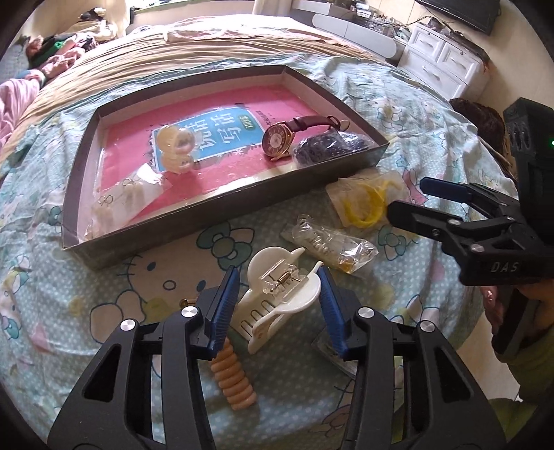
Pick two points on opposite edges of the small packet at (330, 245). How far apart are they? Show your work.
Physical span ≈ 5.8 cm
Edge pixels: (291, 229), (368, 262)
Span in pixels = √((368 - 291)² + (262 - 229)²) = 84 px
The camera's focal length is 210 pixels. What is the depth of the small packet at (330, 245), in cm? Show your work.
Depth = focal length × physical span / span in pixels = 210 × 5.8 / 84 = 14.5 cm
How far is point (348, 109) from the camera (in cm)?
22.4
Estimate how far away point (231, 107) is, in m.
0.246
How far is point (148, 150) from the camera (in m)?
0.191
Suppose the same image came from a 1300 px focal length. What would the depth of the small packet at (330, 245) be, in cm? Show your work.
Depth = focal length × physical span / span in pixels = 1300 × 5.8 / 84 = 89.8 cm
